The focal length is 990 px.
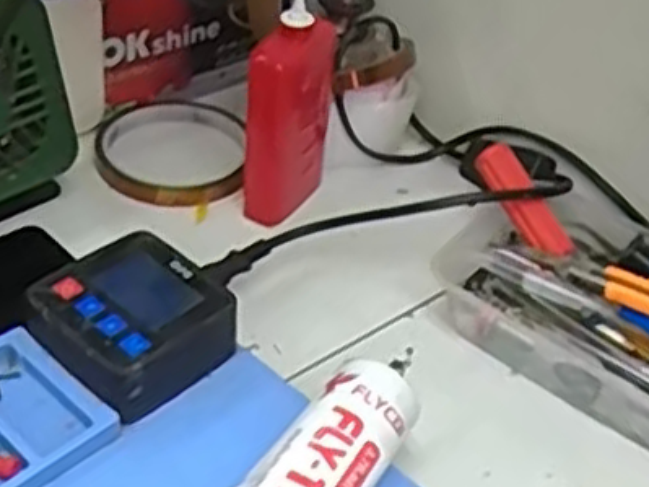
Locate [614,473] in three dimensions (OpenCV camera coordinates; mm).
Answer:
(125, 99, 432)

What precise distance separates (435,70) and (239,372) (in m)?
0.237

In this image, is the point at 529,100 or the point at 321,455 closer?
the point at 321,455

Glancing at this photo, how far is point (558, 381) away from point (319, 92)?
184 mm

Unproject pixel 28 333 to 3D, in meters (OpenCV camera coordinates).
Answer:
(-0.130, 0.039, 0.436)

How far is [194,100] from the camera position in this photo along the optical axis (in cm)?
62.9

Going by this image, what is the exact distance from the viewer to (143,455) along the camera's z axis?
0.401 m

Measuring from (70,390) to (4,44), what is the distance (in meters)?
0.172

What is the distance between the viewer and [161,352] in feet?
1.334

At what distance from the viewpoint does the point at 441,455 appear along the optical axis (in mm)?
430

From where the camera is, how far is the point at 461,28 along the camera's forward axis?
1.871 feet

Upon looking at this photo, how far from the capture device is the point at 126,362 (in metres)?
0.400

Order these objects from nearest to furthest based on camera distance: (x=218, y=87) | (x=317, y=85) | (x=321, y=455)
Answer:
(x=321, y=455)
(x=317, y=85)
(x=218, y=87)

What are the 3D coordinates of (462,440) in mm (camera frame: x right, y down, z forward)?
(61, 86, 437)

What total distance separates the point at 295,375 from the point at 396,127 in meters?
0.188

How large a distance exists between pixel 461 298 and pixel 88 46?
24.7 centimetres

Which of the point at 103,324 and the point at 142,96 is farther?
the point at 142,96

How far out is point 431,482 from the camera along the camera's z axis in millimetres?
422

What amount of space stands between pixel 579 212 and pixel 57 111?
0.281m

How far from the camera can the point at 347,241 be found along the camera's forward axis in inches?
20.02

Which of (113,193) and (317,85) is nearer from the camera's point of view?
(317,85)

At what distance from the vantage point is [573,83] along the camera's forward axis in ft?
1.773

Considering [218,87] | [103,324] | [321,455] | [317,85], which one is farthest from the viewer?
[218,87]
